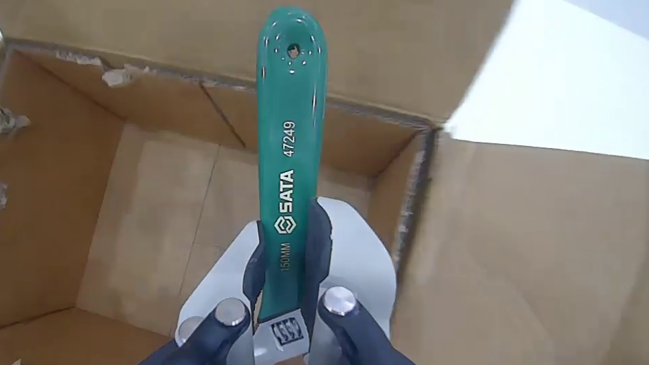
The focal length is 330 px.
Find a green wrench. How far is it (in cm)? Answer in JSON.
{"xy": [293, 57], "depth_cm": 9.8}
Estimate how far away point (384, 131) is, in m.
0.217
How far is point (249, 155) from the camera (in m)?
0.361
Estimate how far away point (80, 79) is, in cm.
27.3
